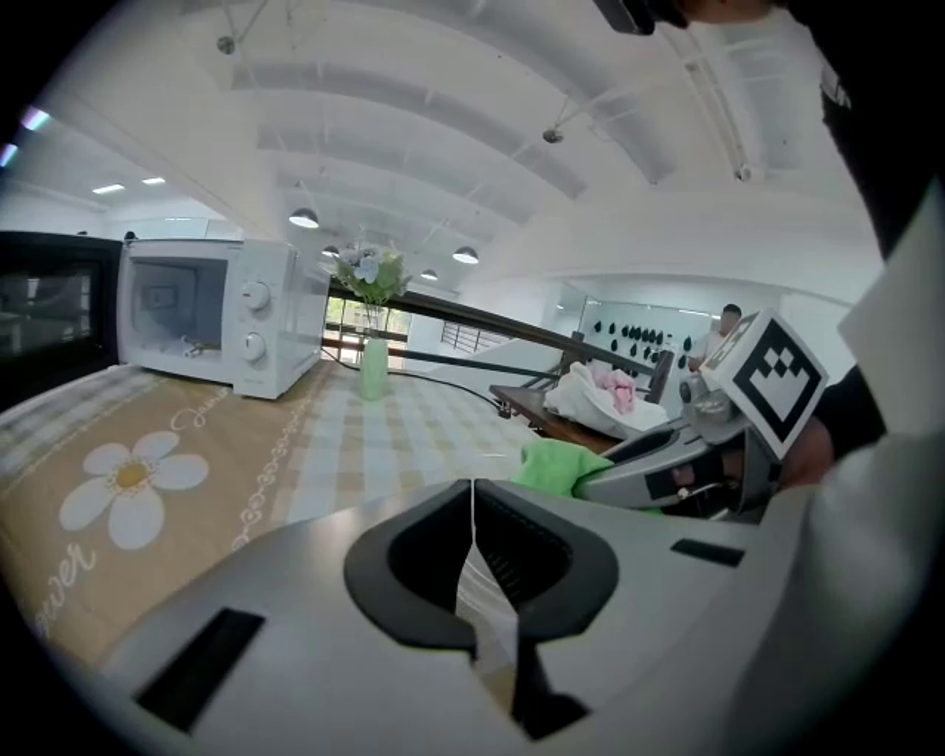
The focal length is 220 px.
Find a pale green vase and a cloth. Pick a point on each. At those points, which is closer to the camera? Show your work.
Pale green vase: at (375, 347), depth: about 41.2 cm
Cloth: at (552, 465), depth: about 14.4 cm
Compare the depths: 14.4 < 41.2
Closer: cloth
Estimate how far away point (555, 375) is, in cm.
125.7
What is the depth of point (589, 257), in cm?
293.1
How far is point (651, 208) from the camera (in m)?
2.01
